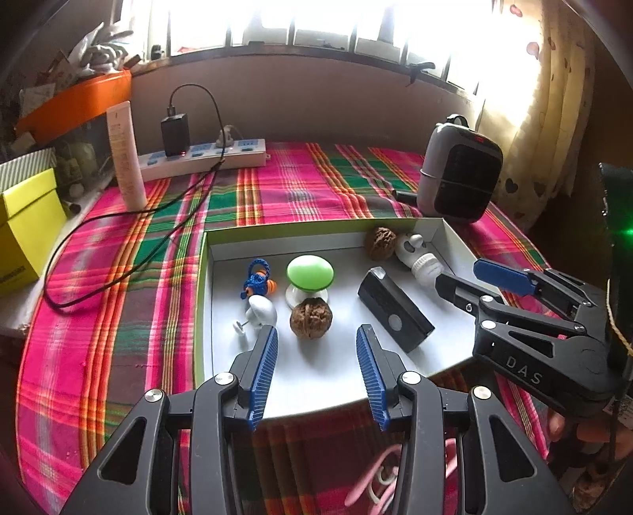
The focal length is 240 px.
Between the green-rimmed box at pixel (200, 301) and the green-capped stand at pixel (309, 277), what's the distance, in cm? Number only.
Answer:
7.5
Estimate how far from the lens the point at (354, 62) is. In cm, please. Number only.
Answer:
39.9
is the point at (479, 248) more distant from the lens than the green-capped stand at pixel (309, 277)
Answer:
Yes
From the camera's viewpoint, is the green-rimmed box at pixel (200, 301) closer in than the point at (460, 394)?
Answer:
No
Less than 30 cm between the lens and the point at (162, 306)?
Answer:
Yes
